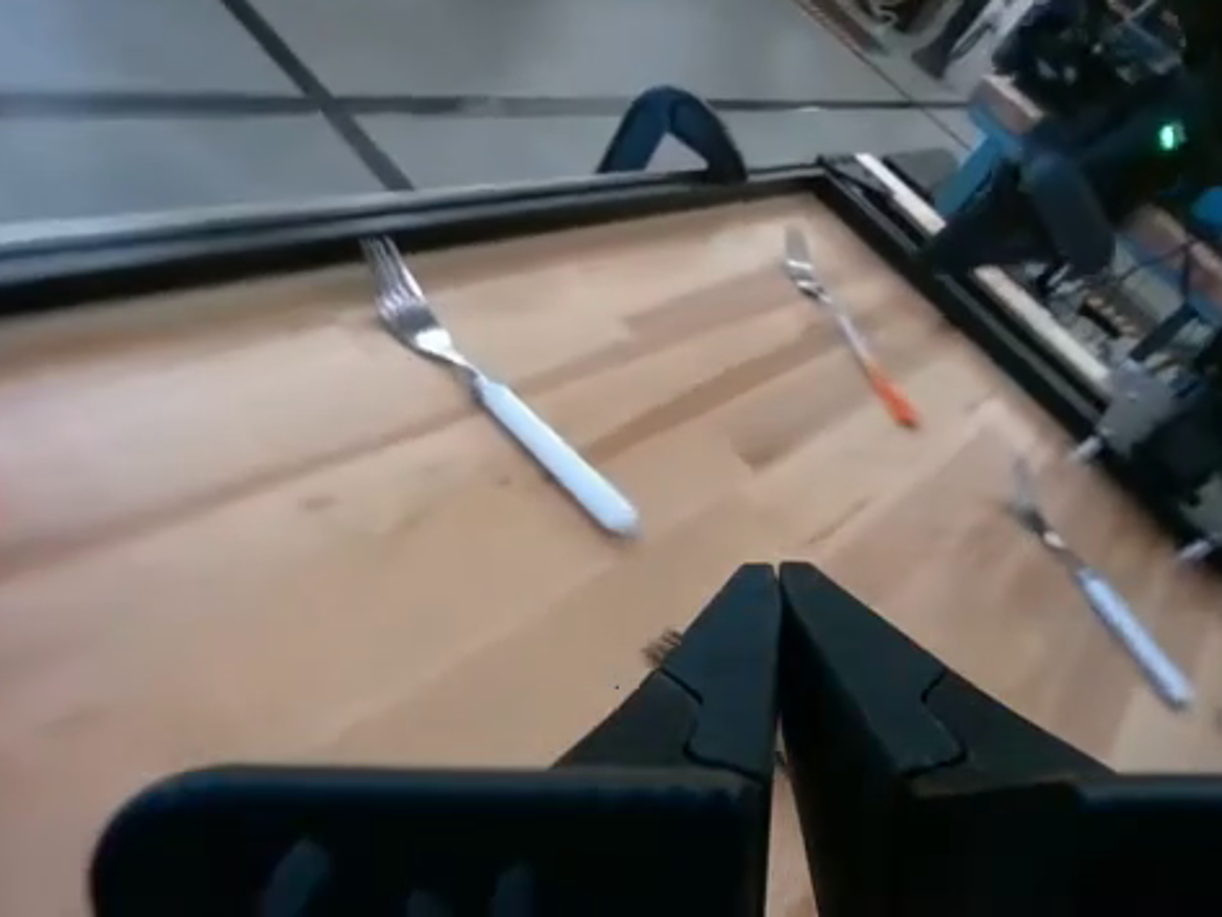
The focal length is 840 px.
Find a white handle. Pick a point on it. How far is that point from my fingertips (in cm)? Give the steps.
Where the fingertips would meet: pixel (784, 604), depth ~ 11.0 cm
White handle: pixel (550, 449), depth ~ 36.2 cm
Forward = object depth - fingertip depth = 36.2 - 11.0 = 25.2 cm
Right of the fingertips ~ -7.7 cm
Down from the fingertips ~ -2.3 cm
Distance = sqrt(forward**2 + right**2 + down**2) = sqrt(25.2**2 + (-7.7)**2 + (-2.3)**2) = 26.5 cm
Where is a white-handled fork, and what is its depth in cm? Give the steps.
Position in the image: (410, 322)
Edge pixels: (368, 262), (614, 532)
Size in pixels = sqrt((614 - 368)**2 + (532 - 262)**2) = 365 px
Real size ~ 16.8 cm
Depth = focal length * real size / size in pixels = 840 * 16.8 / 365 = 38.7 cm
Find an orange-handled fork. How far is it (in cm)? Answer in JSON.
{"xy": [796, 252], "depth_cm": 62.8}
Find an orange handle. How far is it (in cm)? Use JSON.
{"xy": [899, 407], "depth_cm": 55.1}
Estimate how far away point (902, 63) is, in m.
5.022
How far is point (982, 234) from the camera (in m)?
0.452
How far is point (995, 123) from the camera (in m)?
1.604
